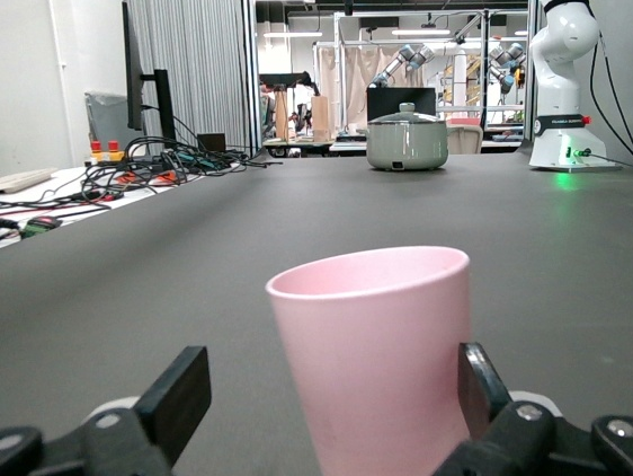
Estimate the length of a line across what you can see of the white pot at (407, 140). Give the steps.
Real size: about 22.9 cm
Opposite edges: (367, 136), (446, 136)
Size in pixels = 446 - 367 = 79 px
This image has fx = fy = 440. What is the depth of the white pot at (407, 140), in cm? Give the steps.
Distance = focal length * real size / size in pixels = 440 * 22.9 / 79 = 127.5 cm
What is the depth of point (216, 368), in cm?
25.4
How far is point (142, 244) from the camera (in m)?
0.534
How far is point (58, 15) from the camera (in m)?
2.319
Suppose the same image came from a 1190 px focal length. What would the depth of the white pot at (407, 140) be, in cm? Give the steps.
Distance = focal length * real size / size in pixels = 1190 * 22.9 / 79 = 344.9 cm
